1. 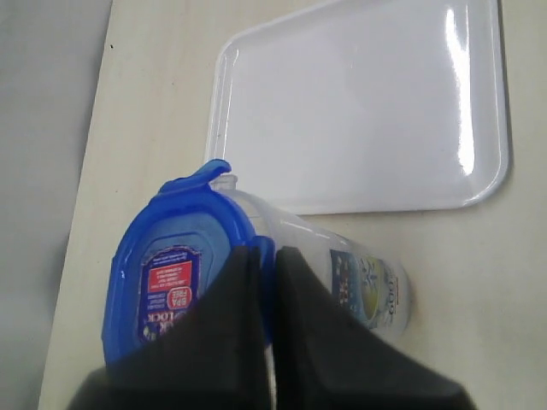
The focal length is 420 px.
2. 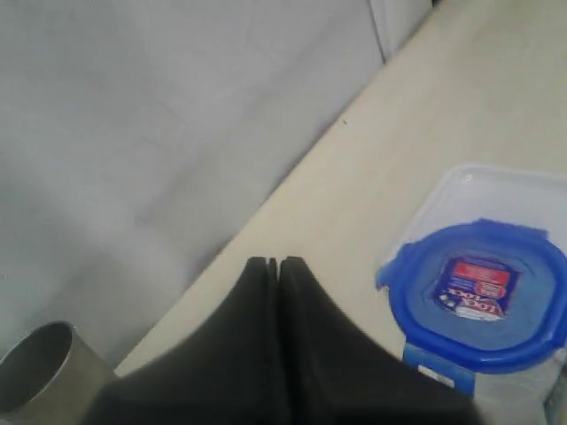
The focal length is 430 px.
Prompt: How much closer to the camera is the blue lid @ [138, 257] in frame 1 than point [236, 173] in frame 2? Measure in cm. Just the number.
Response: 47.4

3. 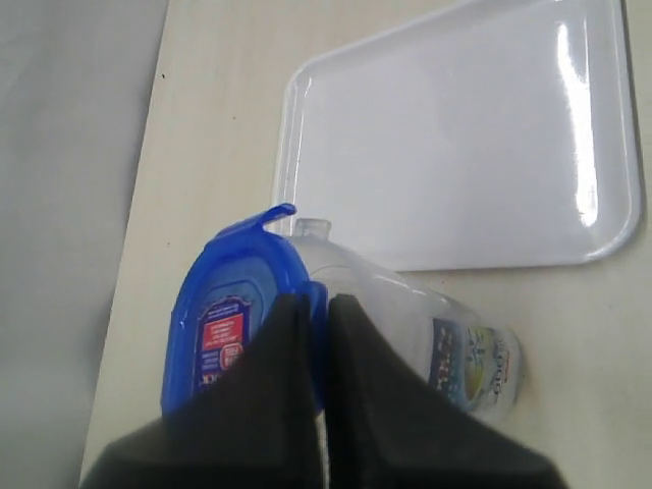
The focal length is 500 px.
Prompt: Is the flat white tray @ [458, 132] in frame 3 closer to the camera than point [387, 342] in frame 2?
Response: yes

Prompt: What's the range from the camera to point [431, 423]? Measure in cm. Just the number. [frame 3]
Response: 6.7

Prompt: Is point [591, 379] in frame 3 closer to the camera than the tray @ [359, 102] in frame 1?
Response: yes

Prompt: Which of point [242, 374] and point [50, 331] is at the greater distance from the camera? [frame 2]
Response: point [50, 331]

